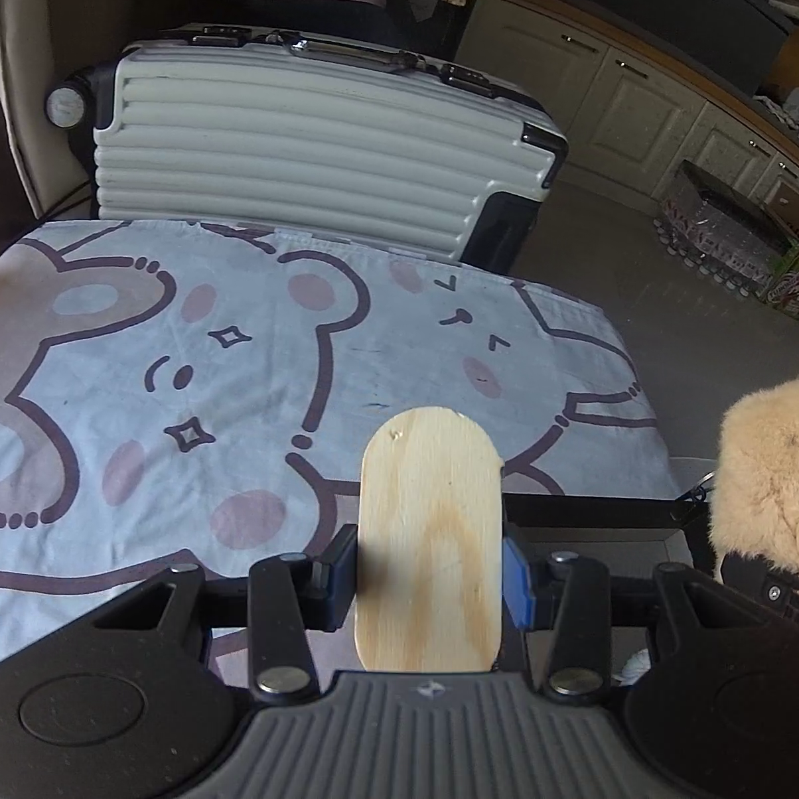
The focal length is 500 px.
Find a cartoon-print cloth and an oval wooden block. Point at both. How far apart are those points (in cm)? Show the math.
Cartoon-print cloth: pixel (145, 395), depth ≈ 32.9 cm
Oval wooden block: pixel (429, 524), depth ≈ 13.9 cm
Gap in the image plane ≈ 21.9 cm
Depth gap = 32.9 − 13.9 = 19.0 cm
Straight-line distance = √(gap in the image plane² + depth gap²) = √(21.9² + 19.0²) = 29.0 cm
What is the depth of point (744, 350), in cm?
108.0
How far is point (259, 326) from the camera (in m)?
0.403
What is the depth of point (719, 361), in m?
0.996
